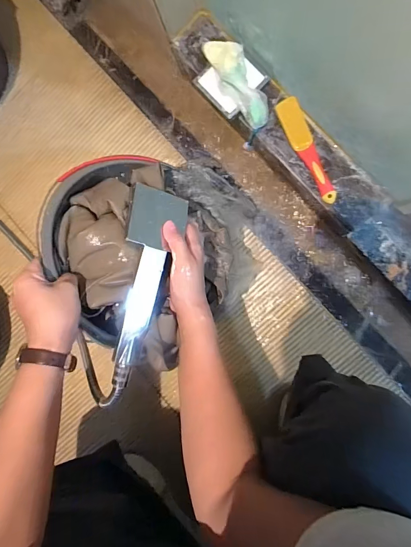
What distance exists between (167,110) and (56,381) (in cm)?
53.8

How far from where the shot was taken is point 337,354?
2.051ft

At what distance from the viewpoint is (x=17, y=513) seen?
0.978 feet

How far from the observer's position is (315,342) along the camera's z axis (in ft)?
2.08

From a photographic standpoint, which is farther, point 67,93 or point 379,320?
point 67,93

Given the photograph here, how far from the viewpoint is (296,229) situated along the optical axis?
635 mm

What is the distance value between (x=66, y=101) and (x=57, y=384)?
1.900ft

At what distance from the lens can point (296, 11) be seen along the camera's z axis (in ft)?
1.42

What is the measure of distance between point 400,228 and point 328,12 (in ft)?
1.13

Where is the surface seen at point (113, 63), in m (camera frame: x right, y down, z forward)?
(-0.182, -0.416, 0.684)

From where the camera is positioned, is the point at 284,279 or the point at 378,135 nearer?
the point at 378,135

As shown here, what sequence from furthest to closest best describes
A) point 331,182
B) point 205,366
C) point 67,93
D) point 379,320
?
point 67,93
point 379,320
point 331,182
point 205,366

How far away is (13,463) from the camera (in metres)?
0.31

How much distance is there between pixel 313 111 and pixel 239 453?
46.5 cm

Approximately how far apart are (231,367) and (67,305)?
1.196 ft

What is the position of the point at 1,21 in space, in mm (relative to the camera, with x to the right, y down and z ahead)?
(-417, -514, 707)

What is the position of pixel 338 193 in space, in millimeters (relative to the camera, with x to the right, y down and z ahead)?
(203, -123, 530)

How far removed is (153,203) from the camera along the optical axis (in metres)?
0.43

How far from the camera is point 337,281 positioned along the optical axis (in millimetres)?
623

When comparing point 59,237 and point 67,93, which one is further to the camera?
point 67,93

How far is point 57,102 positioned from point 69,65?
72mm

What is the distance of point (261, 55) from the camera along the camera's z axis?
0.51m

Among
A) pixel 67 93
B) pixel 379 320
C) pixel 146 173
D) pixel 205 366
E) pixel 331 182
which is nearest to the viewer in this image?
pixel 205 366
